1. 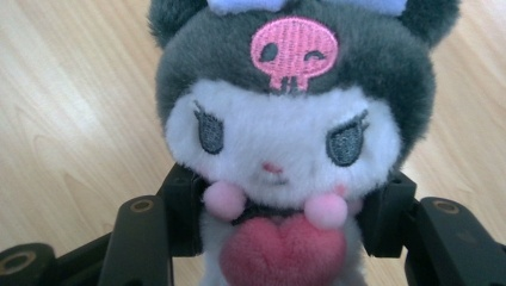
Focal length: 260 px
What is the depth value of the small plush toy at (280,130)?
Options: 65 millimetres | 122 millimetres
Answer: 65 millimetres
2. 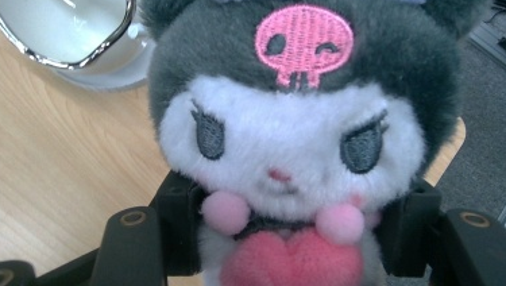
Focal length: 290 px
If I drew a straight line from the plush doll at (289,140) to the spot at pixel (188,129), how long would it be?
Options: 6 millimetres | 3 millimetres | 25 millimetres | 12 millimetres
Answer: 25 millimetres
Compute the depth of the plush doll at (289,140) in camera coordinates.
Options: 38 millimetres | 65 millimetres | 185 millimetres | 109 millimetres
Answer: 65 millimetres
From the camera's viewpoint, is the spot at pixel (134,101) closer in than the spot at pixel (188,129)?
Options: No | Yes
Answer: No
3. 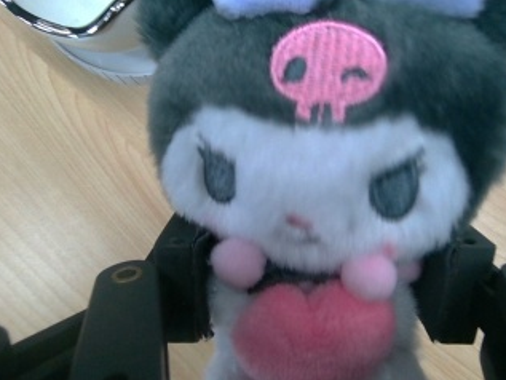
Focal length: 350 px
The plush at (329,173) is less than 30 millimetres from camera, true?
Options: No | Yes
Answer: No
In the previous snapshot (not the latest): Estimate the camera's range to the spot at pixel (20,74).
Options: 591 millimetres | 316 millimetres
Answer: 316 millimetres
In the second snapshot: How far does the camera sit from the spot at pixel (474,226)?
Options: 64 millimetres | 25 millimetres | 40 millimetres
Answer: 64 millimetres
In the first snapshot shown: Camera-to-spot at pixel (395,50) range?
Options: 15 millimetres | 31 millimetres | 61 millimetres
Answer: 61 millimetres
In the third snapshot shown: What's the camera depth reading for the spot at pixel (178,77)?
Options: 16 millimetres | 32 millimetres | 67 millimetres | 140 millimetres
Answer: 67 millimetres
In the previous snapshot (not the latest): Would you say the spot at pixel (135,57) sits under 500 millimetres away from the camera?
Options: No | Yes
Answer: Yes
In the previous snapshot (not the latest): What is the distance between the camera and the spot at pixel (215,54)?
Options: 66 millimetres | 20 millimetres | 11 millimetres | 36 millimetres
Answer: 66 millimetres
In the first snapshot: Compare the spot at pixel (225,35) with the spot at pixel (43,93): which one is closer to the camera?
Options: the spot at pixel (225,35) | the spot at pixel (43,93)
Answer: the spot at pixel (225,35)
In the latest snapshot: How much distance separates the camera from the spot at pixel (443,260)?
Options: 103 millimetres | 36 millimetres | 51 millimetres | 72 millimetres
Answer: 72 millimetres
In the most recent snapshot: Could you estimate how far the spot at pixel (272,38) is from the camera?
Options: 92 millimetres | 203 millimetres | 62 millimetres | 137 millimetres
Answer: 62 millimetres
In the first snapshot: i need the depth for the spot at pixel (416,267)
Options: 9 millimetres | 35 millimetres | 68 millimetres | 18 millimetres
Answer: 68 millimetres
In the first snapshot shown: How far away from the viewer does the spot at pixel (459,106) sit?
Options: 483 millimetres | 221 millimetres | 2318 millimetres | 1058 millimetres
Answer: 221 millimetres
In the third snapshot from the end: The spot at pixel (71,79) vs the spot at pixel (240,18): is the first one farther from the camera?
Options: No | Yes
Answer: Yes
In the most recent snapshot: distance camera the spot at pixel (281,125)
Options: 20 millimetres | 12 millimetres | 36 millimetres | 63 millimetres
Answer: 63 millimetres
